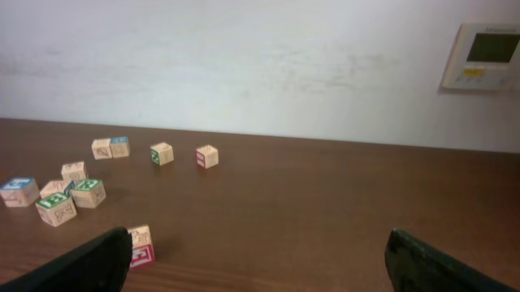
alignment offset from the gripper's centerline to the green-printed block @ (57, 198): 27.4 cm to the left and 14.2 cm down
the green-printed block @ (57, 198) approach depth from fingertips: 21.9 cm
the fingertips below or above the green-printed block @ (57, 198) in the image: below
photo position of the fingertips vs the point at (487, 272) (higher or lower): higher
